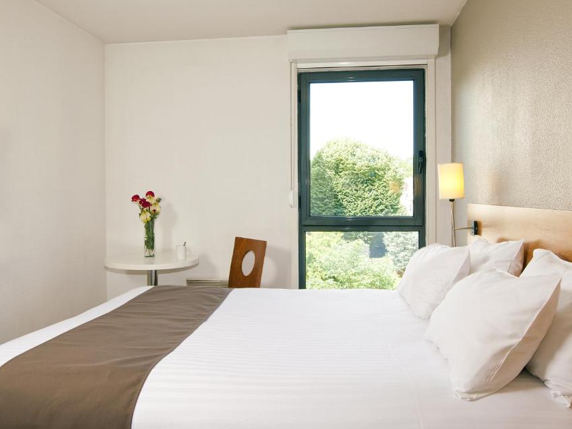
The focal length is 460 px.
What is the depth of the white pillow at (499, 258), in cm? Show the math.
Opposite edges: (469, 253), (524, 256)
Physical size ~ 24.3 cm
Size in pixels = sqrt((524 - 469)**2 + (256 - 253)**2) = 55 px
Distance from the camera = focal length * physical size / size in pixels = 460 * 24.3 / 55 = 203.2 cm
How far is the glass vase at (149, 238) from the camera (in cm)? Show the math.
Opposite edges: (149, 220), (149, 257)
Physical size ~ 28.4 cm
Size in pixels = 257 - 220 = 37 px
Distance from the camera = focal length * physical size / size in pixels = 460 * 28.4 / 37 = 353.1 cm
